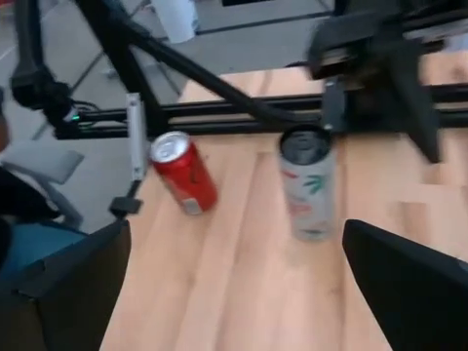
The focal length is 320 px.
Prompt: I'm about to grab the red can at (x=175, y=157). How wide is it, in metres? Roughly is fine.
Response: The width across the red can at (x=175, y=157) works out to 0.06 m.

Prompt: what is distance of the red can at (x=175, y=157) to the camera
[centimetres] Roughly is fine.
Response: In camera coordinates, the red can at (x=175, y=157) has a depth of 40 cm.

